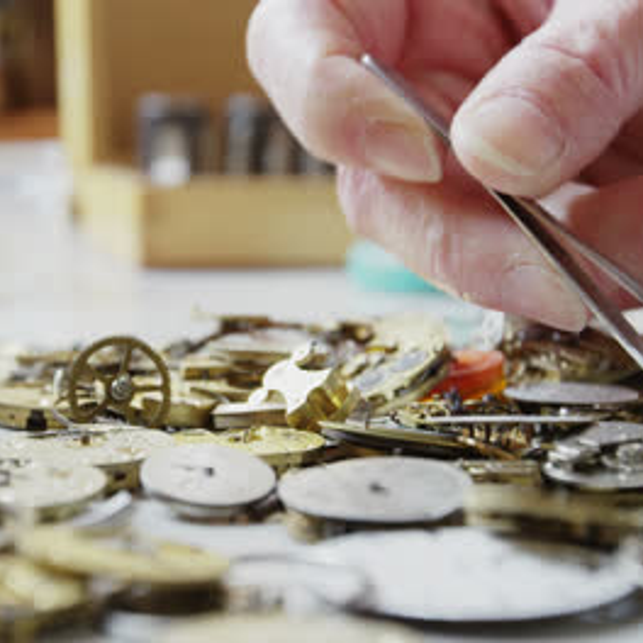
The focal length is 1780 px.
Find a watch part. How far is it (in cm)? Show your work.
Location: (473, 576)
Edge pixels: (310, 554), (632, 585)
Size in pixels = √((632 − 310)² + (585 − 554)²) = 323 px
True size ≈ 4.0 cm
Distance from the camera = focal length × true size ÷ size in pixels = 1780 × 4.0 ÷ 323 = 22.0 cm
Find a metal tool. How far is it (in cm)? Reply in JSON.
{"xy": [597, 298], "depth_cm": 27.6}
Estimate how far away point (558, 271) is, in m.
0.289
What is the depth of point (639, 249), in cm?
32.2
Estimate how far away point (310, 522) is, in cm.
24.1
